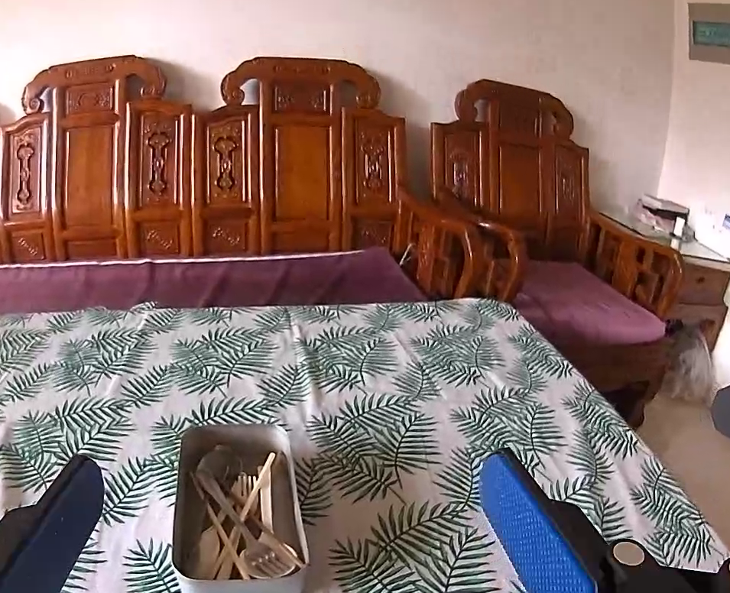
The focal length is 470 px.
Quick one: depth of the point at <655, 223> (m)? Approximately 1.71 m.
What's the camera's distance to the point at <501, 322> (m)? Approximately 0.95 m.
Need depth of the point at <536, 191> from the camera. (in m) Approximately 1.68 m.
Between the point at <501, 322> and the point at <614, 267>, how far is it (m)? Approximately 0.93 m.
I'd like the distance from the camera to the point at <65, 128>. (in m) Approximately 1.24 m.
how about the point at <614, 267>, is it farther than 1 m from the camera Yes.
Depth reading at the point at <390, 232> (m)? Approximately 1.59 m.
Where along the depth axis is the point at <589, 154>, counting from the camera (m)? Approximately 1.76 m.
